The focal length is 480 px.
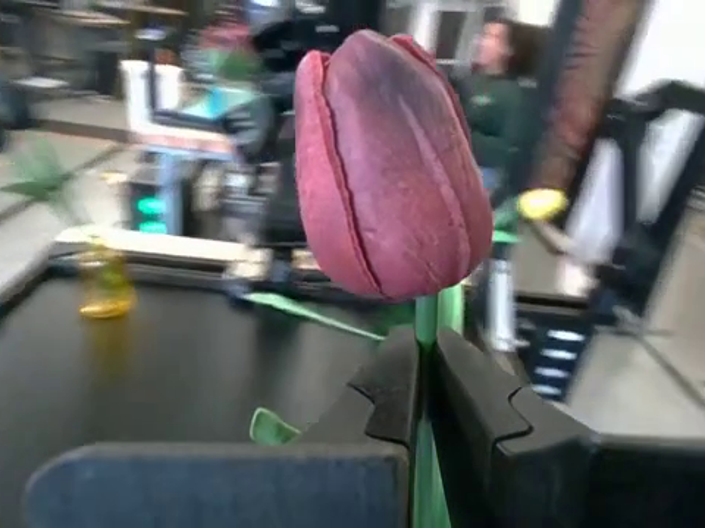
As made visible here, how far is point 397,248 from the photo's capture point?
0.086 metres

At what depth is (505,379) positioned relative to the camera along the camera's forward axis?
2.95 inches

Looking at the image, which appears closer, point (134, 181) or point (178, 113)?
point (178, 113)

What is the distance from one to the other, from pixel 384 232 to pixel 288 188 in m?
0.686

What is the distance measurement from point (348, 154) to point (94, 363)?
632 mm

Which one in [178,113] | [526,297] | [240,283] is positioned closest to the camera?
[240,283]

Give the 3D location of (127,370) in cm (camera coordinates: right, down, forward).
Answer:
(-28.0, 13.3, 60.6)

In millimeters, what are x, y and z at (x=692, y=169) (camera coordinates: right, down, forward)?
(1667, -465, 2219)

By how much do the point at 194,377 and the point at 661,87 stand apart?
829 mm

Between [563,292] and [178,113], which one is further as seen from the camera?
[178,113]

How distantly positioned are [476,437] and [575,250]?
355.0 centimetres

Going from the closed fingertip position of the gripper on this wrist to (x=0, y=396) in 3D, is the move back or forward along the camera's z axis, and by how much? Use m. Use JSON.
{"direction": "forward", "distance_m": 0.437}

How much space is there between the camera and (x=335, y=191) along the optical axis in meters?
0.086

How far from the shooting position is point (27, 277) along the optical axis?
736 mm

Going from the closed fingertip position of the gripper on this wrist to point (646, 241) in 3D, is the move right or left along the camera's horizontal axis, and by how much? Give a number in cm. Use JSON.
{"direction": "right", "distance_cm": 50.4}

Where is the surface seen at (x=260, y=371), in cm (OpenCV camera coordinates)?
(-12.0, 14.3, 63.5)

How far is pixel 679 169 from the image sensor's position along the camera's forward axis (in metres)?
2.251

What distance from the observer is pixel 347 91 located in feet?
0.283

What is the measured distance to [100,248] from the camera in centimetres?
66.7

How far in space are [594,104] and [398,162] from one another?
11.870 feet

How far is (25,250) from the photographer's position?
8.430ft

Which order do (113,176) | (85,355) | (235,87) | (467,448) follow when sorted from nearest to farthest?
(467,448), (85,355), (235,87), (113,176)

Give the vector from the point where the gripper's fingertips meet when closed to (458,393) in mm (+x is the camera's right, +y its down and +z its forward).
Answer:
(0, 0, -35)

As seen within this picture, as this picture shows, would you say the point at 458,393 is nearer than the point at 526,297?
Yes

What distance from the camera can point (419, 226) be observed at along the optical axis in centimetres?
8.5

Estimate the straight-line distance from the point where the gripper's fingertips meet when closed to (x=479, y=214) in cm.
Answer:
3.6

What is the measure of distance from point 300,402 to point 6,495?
0.292 meters
